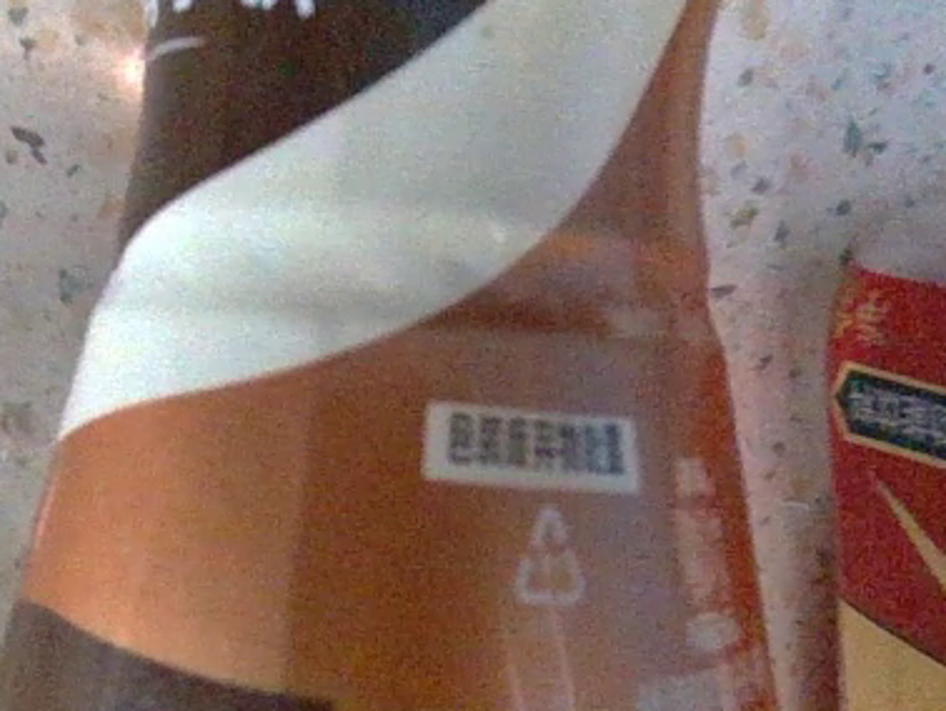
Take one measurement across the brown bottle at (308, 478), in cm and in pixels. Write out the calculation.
Real size ≈ 4.5 cm
Opposite edges: (53, 478), (739, 478)
Apparent size = 739 - 53 = 686 px
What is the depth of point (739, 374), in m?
0.108
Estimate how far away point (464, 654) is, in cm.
5.4
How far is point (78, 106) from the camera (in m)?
0.080
